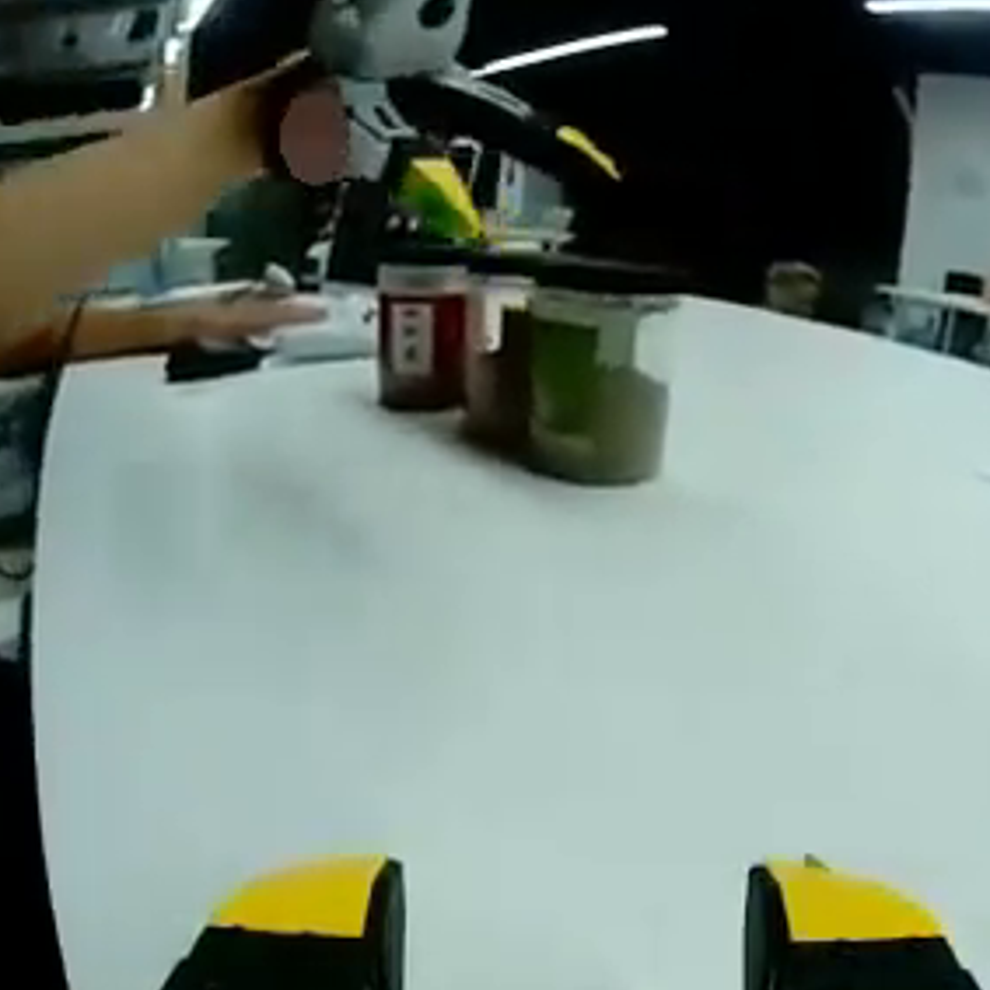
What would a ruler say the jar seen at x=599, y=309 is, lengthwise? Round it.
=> 5 inches
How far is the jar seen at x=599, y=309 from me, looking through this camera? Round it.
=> 15 inches
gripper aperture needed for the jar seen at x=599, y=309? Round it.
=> 3 inches
